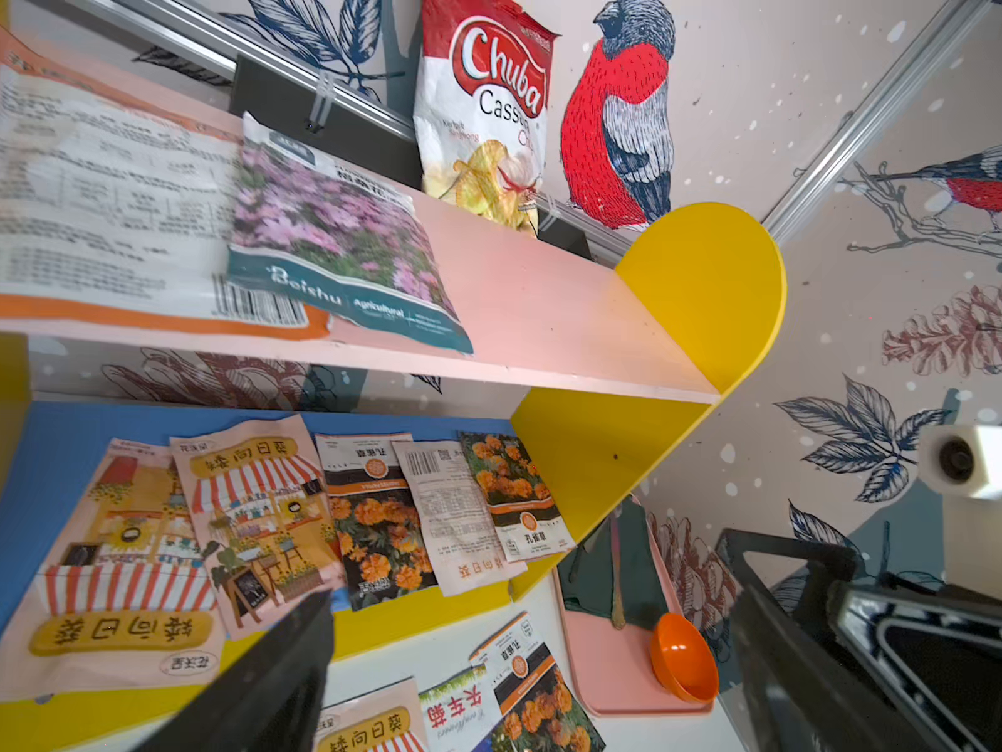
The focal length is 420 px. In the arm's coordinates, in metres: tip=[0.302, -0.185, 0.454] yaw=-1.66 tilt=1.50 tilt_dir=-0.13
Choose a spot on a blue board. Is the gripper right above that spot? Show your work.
Blue board: at (71, 432)
Where the gripper would land: (458, 682)
Gap right in the picture ≈ -0.249 m
Gap up in the picture ≈ 0.205 m
Picture right, in the arm's axes = (cos(yaw), sin(yaw)) = (cos(-1.66), sin(-1.66)) = (-0.089, -0.996)
Picture up, in the arm's axes = (-sin(yaw), cos(yaw)) = (0.996, -0.089)
Move = gap right × picture right + gap up × picture up = -0.249 × (-0.089, -0.996) + 0.205 × (0.996, -0.089) = (0.226, 0.230) m
Target = tip + move = (0.302, -0.185) + (0.226, 0.230) = (0.528, 0.045) m
Length of the move = √(0.226² + 0.230²) = 0.322 m
Lined up (within 0.02 m)? 0.322 ≥ 0.02, so no
